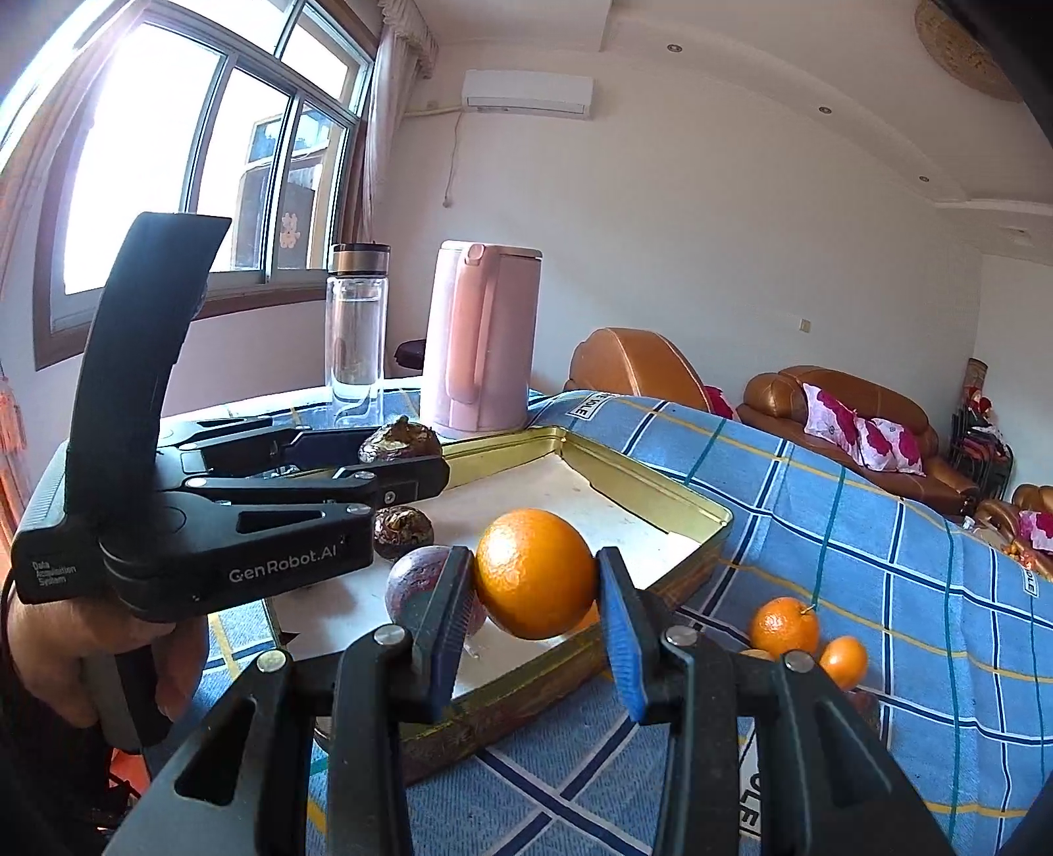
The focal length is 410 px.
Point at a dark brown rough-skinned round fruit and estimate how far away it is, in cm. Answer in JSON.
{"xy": [403, 438], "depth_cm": 17.7}
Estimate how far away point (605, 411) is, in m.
0.470
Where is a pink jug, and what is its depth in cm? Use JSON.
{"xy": [484, 295], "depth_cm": 36.2}
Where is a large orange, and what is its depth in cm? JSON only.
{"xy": [842, 658], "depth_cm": 15.8}
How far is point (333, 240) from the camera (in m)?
1.773
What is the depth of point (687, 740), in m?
0.048
